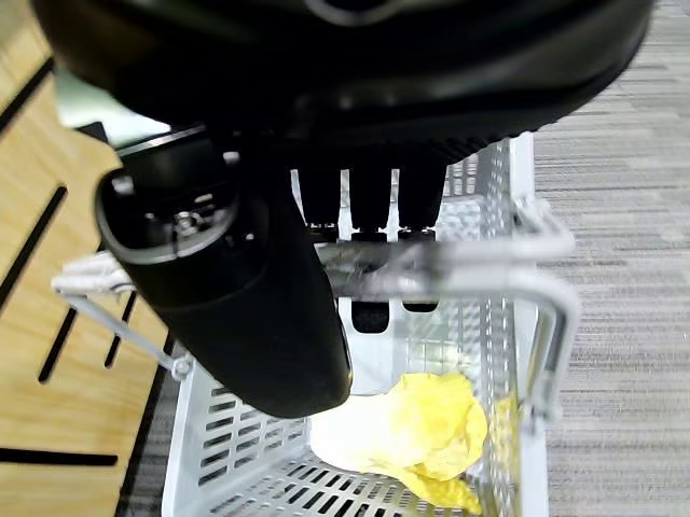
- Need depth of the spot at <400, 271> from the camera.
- ~9.6 cm.
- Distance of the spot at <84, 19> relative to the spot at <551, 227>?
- ~13.9 cm.
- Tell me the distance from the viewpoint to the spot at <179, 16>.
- ~4.1 cm.
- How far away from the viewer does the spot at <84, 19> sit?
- ~4.2 cm.
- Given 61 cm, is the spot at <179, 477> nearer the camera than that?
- Yes.
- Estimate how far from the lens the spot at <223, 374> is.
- ~8.0 cm.
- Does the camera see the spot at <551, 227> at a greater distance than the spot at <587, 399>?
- No.
